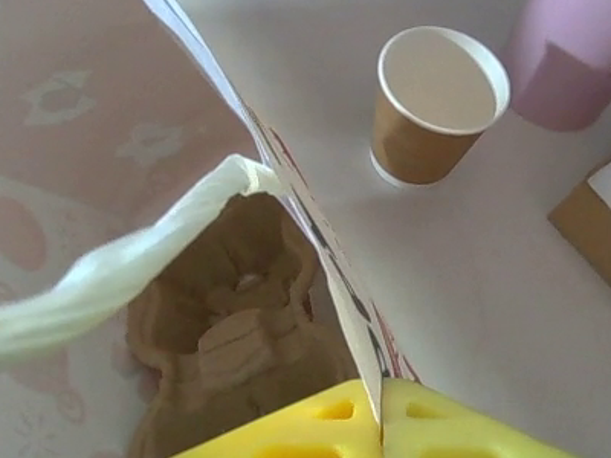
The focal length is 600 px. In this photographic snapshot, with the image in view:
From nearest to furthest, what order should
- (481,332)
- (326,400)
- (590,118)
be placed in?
1. (326,400)
2. (481,332)
3. (590,118)

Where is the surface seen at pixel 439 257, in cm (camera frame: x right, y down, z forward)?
(9.4, 2.0, 41.5)

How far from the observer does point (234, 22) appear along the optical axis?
49.3 centimetres

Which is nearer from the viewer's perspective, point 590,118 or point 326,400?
point 326,400

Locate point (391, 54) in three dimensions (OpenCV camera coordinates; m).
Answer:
(0.056, -0.113, 0.378)

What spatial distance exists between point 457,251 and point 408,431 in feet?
1.172

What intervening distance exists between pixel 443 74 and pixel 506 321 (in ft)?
0.570

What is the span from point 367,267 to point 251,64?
0.190m

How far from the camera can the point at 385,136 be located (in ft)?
1.294

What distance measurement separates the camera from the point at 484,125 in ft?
1.174

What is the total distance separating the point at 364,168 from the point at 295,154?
5.1 centimetres

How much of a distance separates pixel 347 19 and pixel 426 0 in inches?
3.30

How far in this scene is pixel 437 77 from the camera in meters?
0.397

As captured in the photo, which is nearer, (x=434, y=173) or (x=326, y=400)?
(x=326, y=400)

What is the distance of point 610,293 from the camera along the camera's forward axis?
41.6 centimetres

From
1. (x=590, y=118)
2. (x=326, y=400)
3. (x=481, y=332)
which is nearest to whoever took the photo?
(x=326, y=400)

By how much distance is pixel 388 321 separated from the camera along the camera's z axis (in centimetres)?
39.0

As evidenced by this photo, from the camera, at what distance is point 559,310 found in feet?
1.330

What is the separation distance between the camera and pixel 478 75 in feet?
1.284

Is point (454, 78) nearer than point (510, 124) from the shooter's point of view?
Yes

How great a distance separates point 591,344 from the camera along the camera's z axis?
1.302ft

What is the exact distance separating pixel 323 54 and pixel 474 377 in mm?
278

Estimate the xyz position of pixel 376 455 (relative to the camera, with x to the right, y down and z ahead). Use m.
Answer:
(0.008, 0.026, 0.069)
